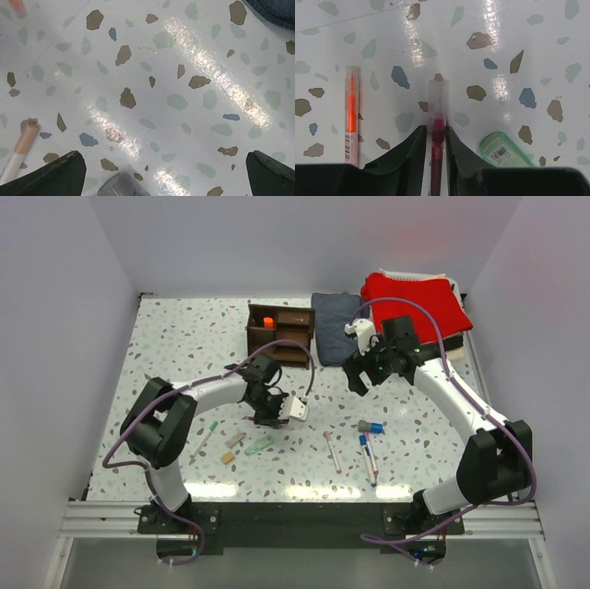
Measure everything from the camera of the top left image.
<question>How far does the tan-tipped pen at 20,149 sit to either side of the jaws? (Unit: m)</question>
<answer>Maybe 0.141 m left.</answer>
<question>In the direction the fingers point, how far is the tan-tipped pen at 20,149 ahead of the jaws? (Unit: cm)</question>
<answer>Close to 7.6 cm.</answer>
